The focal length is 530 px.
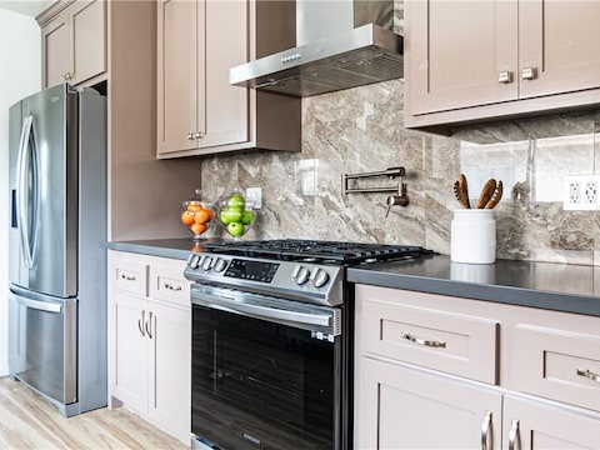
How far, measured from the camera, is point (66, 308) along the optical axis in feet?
8.91

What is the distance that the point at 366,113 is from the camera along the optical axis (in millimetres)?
2305

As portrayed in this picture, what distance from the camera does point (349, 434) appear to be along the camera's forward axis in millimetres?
1638

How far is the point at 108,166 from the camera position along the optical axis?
110 inches

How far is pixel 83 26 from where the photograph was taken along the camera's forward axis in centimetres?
301

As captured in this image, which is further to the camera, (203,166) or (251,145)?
(203,166)

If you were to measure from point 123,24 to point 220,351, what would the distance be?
1885 mm

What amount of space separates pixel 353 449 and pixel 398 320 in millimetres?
470

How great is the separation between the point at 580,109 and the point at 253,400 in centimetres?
145

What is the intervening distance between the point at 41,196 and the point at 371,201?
1809 mm

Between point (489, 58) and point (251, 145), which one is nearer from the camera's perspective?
point (489, 58)

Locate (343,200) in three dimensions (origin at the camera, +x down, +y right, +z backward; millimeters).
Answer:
(-112, 198, -2415)

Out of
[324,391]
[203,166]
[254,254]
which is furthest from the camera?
[203,166]

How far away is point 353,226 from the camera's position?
93.5 inches

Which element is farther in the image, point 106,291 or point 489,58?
point 106,291

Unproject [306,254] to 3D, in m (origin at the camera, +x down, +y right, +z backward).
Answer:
(0.10, 0.02, -1.80)

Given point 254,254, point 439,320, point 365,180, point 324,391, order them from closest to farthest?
point 439,320, point 324,391, point 254,254, point 365,180

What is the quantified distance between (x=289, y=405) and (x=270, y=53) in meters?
1.55

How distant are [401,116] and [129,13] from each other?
5.51ft

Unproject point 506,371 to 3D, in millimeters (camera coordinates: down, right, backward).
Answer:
(358, 504, -1280)

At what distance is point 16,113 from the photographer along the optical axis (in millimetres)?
3182

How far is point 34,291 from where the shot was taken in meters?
2.94

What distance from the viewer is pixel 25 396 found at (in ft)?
9.88
